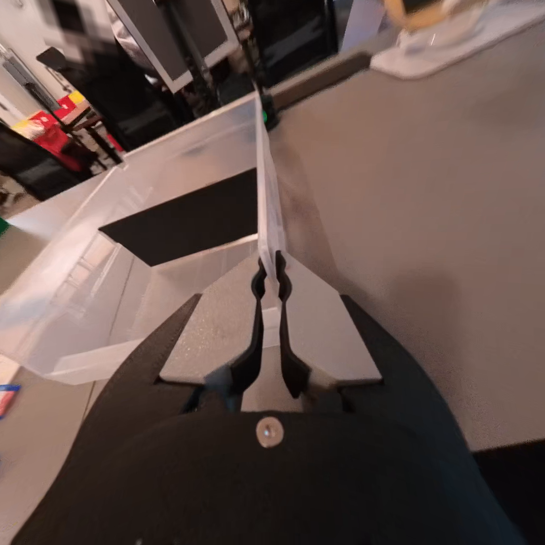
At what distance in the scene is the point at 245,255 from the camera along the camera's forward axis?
26.1 centimetres

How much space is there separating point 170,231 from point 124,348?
13.9cm

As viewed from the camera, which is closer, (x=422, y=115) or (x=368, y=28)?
(x=422, y=115)

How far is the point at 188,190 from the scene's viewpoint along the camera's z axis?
1.116 feet

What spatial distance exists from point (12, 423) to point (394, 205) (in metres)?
0.474

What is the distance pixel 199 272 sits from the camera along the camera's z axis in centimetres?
27.6

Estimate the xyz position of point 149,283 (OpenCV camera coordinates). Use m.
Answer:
(-0.160, 0.015, 0.298)

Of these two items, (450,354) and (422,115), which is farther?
(422,115)

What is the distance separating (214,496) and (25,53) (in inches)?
318.14

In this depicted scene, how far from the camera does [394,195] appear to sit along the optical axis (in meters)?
0.251

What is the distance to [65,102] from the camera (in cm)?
218.8

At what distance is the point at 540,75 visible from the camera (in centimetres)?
27.5

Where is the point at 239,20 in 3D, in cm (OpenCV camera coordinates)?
(-27.2, -205.5, 186.7)

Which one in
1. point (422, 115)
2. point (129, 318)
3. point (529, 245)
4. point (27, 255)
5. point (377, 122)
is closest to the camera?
point (529, 245)

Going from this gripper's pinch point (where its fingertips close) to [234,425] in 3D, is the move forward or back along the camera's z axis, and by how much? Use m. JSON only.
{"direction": "back", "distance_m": 0.102}

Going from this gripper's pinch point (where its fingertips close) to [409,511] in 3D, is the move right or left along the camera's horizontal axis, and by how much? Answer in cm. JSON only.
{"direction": "right", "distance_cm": 2.4}

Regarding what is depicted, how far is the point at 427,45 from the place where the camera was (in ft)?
1.325

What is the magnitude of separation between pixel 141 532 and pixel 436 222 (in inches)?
10.41

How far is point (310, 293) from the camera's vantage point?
0.313ft

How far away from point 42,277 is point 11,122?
7559mm

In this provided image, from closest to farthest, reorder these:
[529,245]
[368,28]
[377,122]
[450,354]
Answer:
[450,354], [529,245], [377,122], [368,28]

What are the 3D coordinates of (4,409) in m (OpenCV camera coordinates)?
(-0.305, 0.155, 0.260)

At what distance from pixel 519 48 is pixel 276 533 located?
0.571 m

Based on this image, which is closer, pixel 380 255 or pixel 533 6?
pixel 380 255

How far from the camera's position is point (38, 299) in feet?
0.625

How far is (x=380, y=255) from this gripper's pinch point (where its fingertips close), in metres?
0.120

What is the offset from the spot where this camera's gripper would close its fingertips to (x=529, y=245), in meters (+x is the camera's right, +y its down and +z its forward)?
(0.199, -0.005, 0.024)
